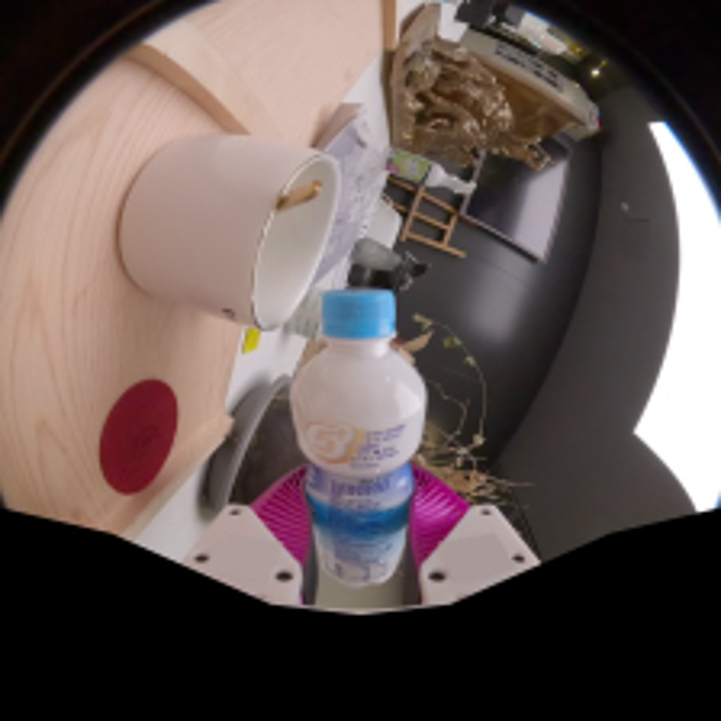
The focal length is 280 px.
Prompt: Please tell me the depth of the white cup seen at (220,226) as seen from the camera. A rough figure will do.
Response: 7 cm

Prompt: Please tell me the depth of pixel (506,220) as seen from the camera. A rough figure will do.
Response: 195 cm

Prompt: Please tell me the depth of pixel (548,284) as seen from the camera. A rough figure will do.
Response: 214 cm

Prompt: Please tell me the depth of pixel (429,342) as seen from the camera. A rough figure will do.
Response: 242 cm

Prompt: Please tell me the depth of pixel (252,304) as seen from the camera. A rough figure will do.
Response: 9 cm

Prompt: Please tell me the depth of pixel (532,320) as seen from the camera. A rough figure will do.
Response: 226 cm

